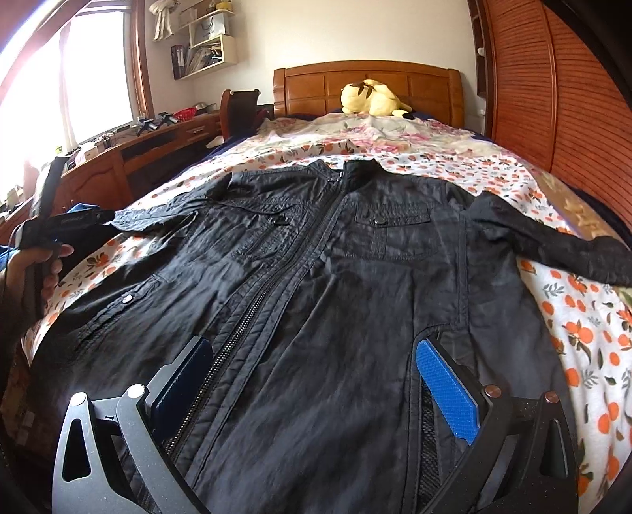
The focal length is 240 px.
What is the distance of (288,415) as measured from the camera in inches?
4.78

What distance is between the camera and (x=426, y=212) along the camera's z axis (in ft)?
1.08

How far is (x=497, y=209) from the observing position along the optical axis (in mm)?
270

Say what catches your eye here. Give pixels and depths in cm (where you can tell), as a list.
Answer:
- yellow plush toy (371,99): 123.8 cm
- black zip jacket (355,276): 23.0 cm
- wooden headboard (367,68): 127.9 cm
- slatted wooden wardrobe (553,99)
- sleeve cuff (130,218): 45.1 cm

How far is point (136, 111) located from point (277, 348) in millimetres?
2129

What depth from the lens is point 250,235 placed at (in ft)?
1.09

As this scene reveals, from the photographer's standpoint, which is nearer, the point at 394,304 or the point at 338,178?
the point at 394,304

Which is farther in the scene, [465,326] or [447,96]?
[447,96]

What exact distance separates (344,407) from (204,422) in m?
0.09

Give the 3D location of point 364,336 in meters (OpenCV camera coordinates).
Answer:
(0.036, 0.050, 0.171)

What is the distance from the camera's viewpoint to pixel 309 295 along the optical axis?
0.695 feet

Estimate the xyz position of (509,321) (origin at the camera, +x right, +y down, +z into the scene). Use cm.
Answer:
(16.6, 4.5, 15.5)

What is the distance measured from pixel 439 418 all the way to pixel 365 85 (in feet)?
5.52

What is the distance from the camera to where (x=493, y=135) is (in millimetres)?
1020

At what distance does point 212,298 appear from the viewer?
214 mm

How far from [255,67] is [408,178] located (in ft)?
6.34

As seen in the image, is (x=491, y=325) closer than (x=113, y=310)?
Yes

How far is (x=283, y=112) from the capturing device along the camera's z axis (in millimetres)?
1581
